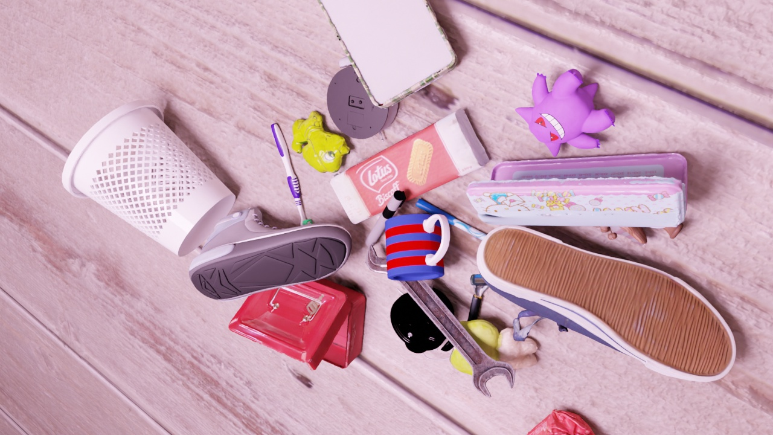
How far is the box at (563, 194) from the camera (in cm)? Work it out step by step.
Edge pixels: (465, 190), (686, 190)
Actual size across the view: about 23.5 cm
Size in pixels = 686 - 465 = 221 px
Focal length: about 550 px
Distance = focal length * actual size / size in pixels = 550 * 23.5 / 221 = 58.5 cm
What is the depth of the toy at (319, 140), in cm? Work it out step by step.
Edge pixels: (295, 120), (341, 166)
Actual size across the view: about 9.3 cm
Size in pixels = sqrt((341 - 295)^2 + (166 - 120)^2) = 65 px
Distance = focal length * actual size / size in pixels = 550 * 9.3 / 65 = 78.7 cm
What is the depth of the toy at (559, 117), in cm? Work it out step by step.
Edge pixels: (535, 78), (599, 147)
Actual size across the view: about 10.3 cm
Size in pixels = sqrt((599 - 535)^2 + (147 - 78)^2) = 94 px
Distance = focal length * actual size / size in pixels = 550 * 10.3 / 94 = 60.3 cm
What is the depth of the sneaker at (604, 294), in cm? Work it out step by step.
Edge pixels: (484, 239), (735, 356)
Actual size across the view: about 32.9 cm
Size in pixels = sqrt((735 - 484)^2 + (356 - 239)^2) = 277 px
Distance = focal length * actual size / size in pixels = 550 * 32.9 / 277 = 65.3 cm
